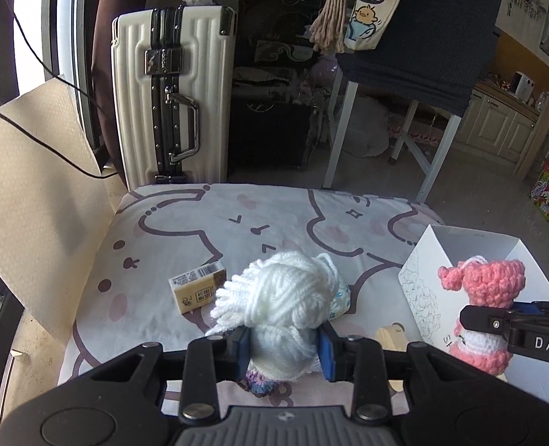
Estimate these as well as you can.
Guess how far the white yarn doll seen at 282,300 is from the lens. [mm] 119mm.
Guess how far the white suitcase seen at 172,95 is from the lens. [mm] 491mm.
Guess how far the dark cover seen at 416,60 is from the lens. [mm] 629mm.
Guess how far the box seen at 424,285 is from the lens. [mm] 388mm.
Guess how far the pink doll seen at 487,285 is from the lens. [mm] 165mm.
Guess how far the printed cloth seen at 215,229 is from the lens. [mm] 508mm.
